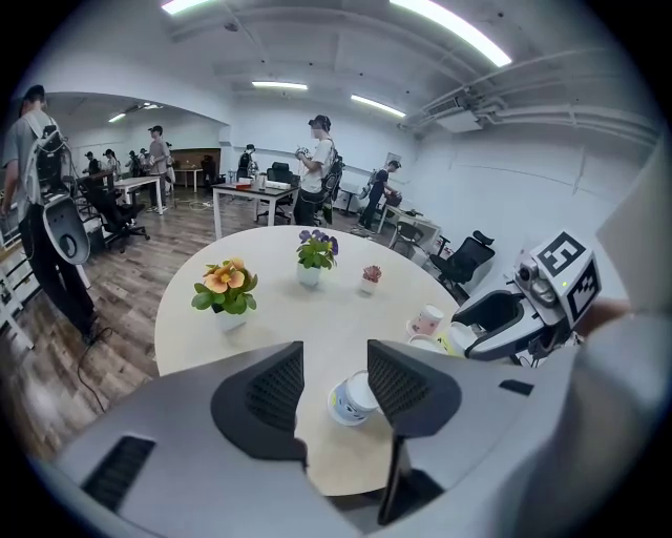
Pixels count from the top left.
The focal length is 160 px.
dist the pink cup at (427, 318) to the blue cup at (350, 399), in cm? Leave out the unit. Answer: 26.8
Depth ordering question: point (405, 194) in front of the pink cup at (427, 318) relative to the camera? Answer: No.
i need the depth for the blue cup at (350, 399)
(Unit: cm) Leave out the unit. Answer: 15.1
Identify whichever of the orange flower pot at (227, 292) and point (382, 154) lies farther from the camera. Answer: point (382, 154)
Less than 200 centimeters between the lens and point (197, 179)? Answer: No.
